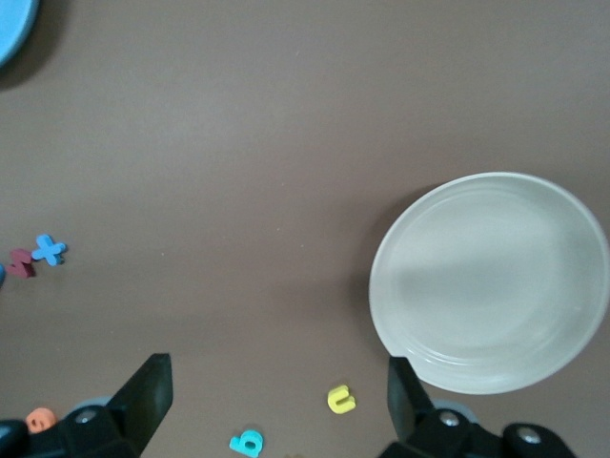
I need to know if the surface at 315,384 is closer than 20 cm to the camera. Return a boolean.
False
Let me know the depth of the beige plate at 491,281. Use cm.
It's 32.9 cm away.
Estimate the camera's range to the surface at 490,52. Use cm.
Roughly 29.6 cm from the viewpoint.
How far away from the viewer does the surface at 61,406 sit, in cm?
It's about 38.9 cm away.
Report the depth value at the surface at 259,341. Use cm.
It's about 36.1 cm away.
camera to the surface at 263,45 distance pls
Use cm.
The surface at 263,45 sits about 30.4 cm away.
Estimate, in the real 3D scene, the distance from the beige plate at 491,281 to the surface at 506,409. Use cm.
About 14.0 cm, straight-line.
From this vantage point, how far off is the surface at 450,268, in cm?
Looks like 32.9 cm.
